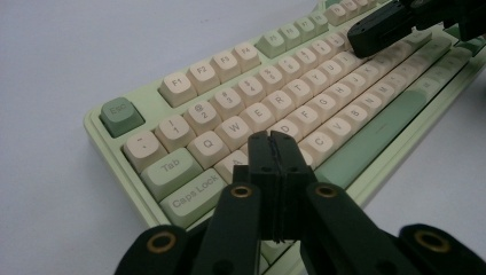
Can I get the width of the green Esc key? Probably around 0.7 inches.
